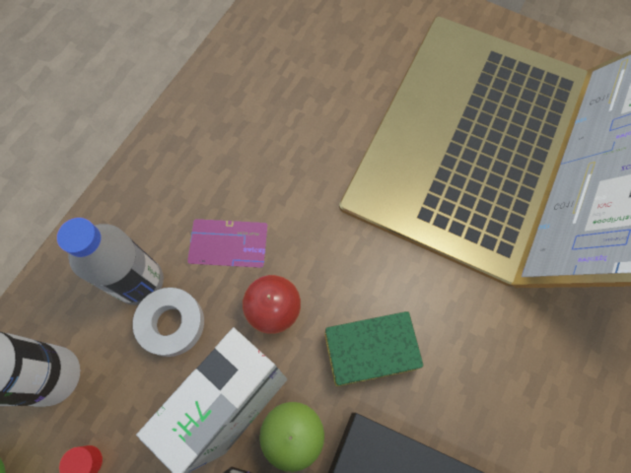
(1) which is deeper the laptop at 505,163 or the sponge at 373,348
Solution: The laptop
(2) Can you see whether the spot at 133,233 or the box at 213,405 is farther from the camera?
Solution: The spot at 133,233
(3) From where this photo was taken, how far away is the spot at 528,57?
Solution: Around 620 millimeters
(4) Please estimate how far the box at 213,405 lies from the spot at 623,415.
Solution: Around 420 millimeters
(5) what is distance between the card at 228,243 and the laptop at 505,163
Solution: Around 341 millimeters
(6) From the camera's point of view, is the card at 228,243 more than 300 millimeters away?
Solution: Yes
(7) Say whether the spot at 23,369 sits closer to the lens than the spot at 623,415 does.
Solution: Yes
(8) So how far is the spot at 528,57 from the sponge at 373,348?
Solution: Around 435 millimeters
